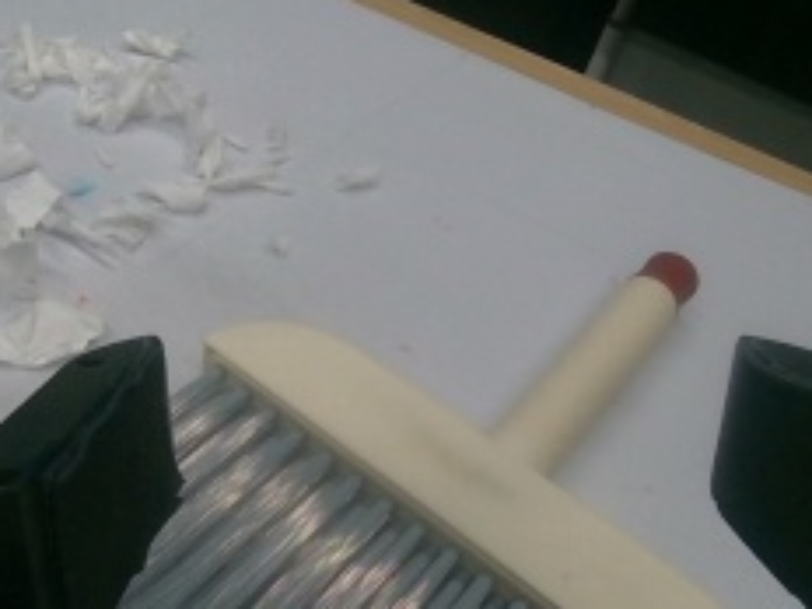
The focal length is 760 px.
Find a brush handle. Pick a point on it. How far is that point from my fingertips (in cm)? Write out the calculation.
Where the fingertips would meet: at (444, 404), depth: about 11.2 cm
Brush handle: at (551, 418), depth: about 24.1 cm
Ahead = object depth - fingertip depth = 24.1 - 11.2 = 12.9 cm
Right of the fingertips: about 4.4 cm
Down from the fingertips: about 1.2 cm
Straight-line distance = sqrt(ahead^2 + right^2 + down^2) = sqrt(12.9^2 + 4.4^2 + 1.2^2) = 13.7 cm
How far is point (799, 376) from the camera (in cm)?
8.2
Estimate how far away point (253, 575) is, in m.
0.170
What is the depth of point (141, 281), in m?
0.246
